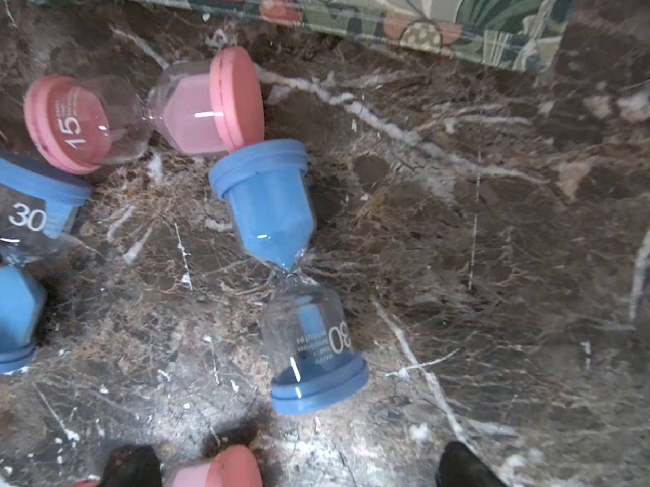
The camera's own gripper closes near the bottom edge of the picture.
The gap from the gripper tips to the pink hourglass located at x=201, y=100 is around 13.0cm.
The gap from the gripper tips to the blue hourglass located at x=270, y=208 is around 8.7cm.
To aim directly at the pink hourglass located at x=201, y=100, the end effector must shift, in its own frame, up.
